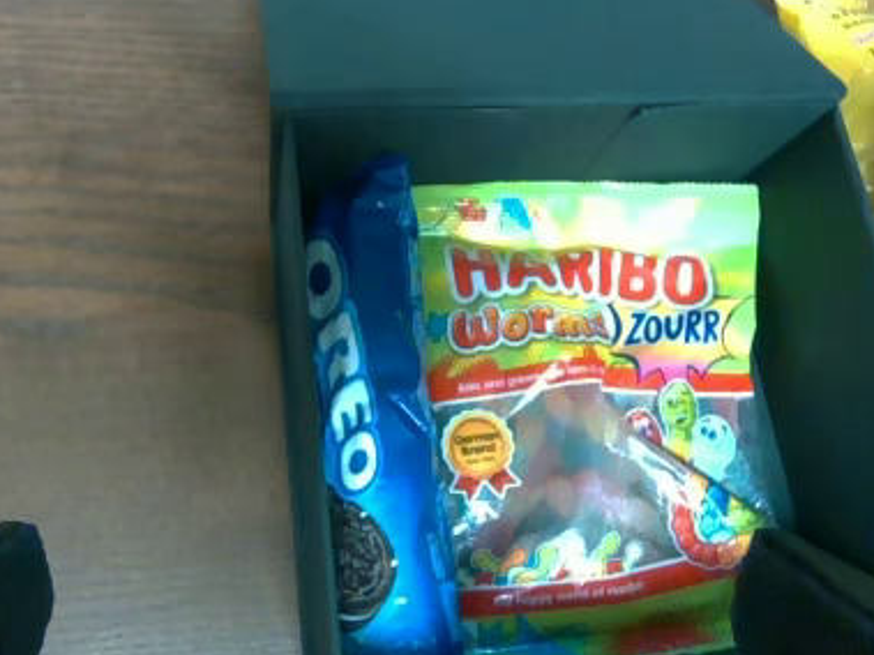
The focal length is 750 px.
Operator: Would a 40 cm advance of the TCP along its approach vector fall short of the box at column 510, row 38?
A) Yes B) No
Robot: B
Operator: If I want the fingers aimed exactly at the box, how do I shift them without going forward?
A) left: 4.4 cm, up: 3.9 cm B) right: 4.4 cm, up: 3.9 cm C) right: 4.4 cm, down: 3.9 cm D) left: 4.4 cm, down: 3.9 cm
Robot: B
